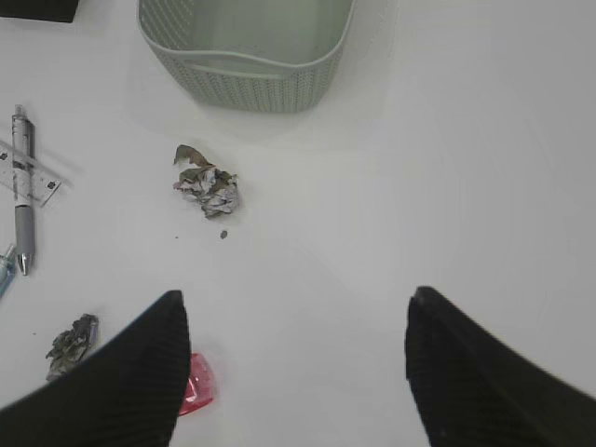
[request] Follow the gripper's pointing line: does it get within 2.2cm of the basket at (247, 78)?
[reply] no
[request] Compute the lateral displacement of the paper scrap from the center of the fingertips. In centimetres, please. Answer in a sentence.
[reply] The left/right displacement of the paper scrap relative to the tool tip is 6.6cm to the left.
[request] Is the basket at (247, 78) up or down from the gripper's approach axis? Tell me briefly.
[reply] You'd move up.
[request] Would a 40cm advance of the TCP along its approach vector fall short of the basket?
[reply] no
